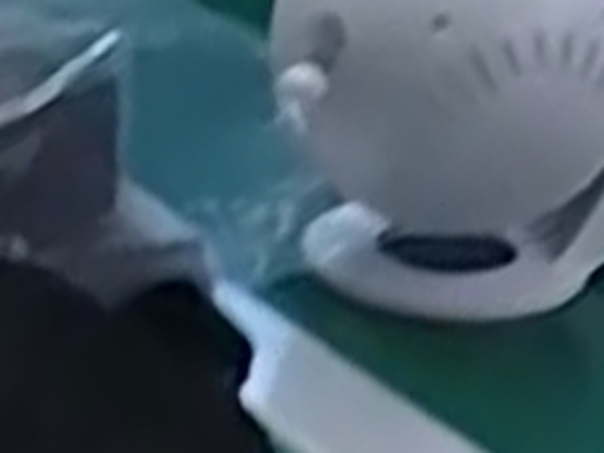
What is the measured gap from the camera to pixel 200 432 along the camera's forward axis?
1.850ft

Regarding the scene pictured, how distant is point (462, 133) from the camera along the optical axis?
603mm

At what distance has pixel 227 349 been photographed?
0.554 metres

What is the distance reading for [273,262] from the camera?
56.5 cm

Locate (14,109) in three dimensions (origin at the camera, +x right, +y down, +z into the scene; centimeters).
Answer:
(-6.9, -2.9, 51.8)

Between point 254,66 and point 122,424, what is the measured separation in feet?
0.332

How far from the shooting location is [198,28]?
0.551 meters

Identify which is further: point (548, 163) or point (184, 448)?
point (548, 163)

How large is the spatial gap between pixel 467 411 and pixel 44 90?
8.72 inches

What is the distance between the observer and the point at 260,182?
0.577 m

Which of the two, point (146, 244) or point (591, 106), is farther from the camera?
point (591, 106)

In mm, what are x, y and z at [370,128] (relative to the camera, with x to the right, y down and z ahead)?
(20, -29, 626)

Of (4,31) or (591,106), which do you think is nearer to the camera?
(4,31)

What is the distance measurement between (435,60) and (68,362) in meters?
0.140

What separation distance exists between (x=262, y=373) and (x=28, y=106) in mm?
96

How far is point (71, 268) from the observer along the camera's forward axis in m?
0.539

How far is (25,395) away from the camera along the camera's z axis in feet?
1.791

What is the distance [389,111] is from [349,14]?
3.1 cm

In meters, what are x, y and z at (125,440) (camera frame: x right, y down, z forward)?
(-0.045, 0.055, 0.554)

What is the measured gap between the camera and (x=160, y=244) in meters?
0.546

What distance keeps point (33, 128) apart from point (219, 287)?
2.79 inches
